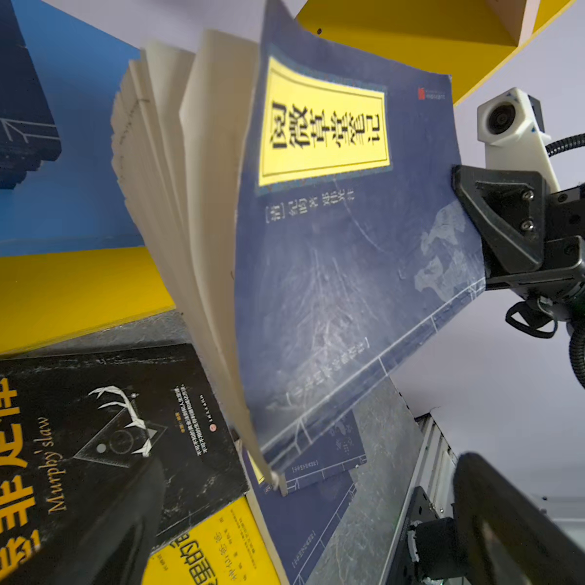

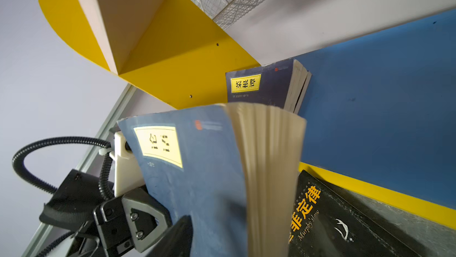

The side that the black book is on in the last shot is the right.
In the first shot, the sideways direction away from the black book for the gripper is right.
